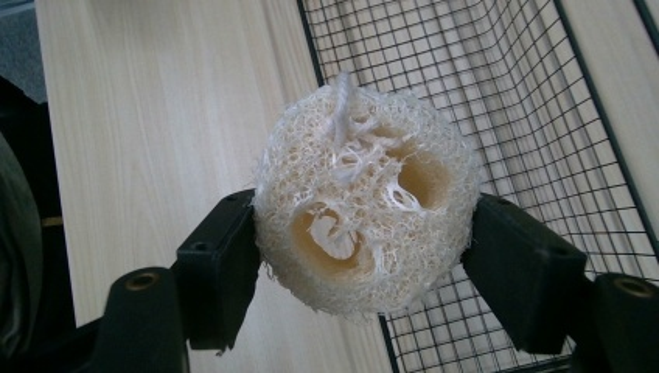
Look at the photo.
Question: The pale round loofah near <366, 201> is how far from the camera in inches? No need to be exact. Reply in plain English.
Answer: The depth is 3 inches.

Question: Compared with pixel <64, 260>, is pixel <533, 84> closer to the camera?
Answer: yep

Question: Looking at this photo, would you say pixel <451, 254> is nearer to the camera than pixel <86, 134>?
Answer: yep

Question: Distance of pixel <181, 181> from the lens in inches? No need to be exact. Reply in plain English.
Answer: Somewhere near 11 inches.

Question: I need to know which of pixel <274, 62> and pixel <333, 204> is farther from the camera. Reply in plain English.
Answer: Pixel <274, 62> is more distant.

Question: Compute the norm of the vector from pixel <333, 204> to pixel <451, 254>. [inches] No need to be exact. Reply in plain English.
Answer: 1 inch or so.

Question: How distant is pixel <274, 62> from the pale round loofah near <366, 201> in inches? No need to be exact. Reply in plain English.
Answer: Somewhere around 10 inches.

